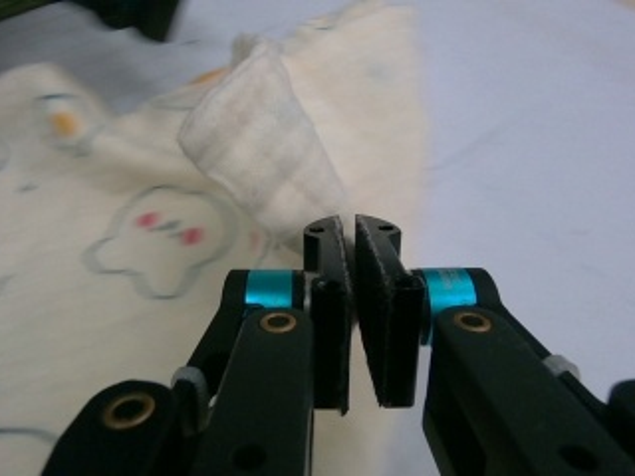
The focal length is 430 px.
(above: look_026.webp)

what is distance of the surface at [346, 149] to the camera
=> roughly 8 in
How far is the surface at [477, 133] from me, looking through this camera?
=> roughly 8 in
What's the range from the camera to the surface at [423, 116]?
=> roughly 9 in
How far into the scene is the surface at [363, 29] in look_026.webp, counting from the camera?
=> roughly 10 in
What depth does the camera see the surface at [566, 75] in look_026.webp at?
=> roughly 9 in
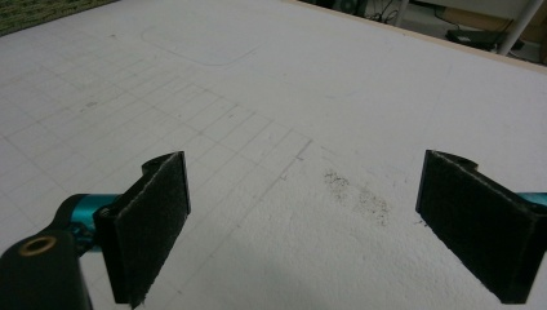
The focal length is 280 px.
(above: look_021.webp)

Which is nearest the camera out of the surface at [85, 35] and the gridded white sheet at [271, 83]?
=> the gridded white sheet at [271, 83]
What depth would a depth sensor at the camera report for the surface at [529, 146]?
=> roughly 9 in
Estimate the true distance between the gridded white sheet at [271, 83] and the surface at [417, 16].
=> roughly 99 in
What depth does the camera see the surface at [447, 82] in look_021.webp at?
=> roughly 12 in
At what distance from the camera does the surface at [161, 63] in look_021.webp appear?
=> roughly 12 in
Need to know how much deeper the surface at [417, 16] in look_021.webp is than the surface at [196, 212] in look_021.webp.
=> roughly 82 in
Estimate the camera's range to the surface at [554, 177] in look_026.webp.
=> roughly 8 in
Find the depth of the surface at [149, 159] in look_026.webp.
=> roughly 8 in
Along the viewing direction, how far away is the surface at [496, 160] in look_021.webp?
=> roughly 9 in
